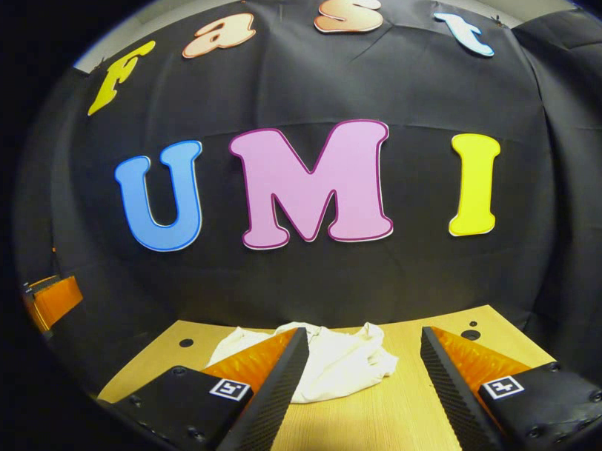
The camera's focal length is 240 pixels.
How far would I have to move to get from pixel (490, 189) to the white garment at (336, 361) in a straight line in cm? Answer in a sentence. The straight-line distance between pixel (490, 189) and the white garment at (336, 361) is 64.1 centimetres.
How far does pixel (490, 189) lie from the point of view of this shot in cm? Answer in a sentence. Pixel (490, 189) lies at roughly 46.6 centimetres from the camera.
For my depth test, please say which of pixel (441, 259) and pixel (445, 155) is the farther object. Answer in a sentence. As for pixel (441, 259) and pixel (445, 155), the farther away is pixel (441, 259).
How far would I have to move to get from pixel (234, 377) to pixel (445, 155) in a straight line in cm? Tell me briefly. Straight-line distance, pixel (234, 377) to pixel (445, 155): 59.2 centimetres.
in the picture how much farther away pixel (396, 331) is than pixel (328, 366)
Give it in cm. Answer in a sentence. Subtracting the depth of pixel (328, 366) from that of pixel (396, 331) gives 10.8 centimetres.
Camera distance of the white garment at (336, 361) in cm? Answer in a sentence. From where the picture was taken, the white garment at (336, 361) is about 48.0 centimetres away.
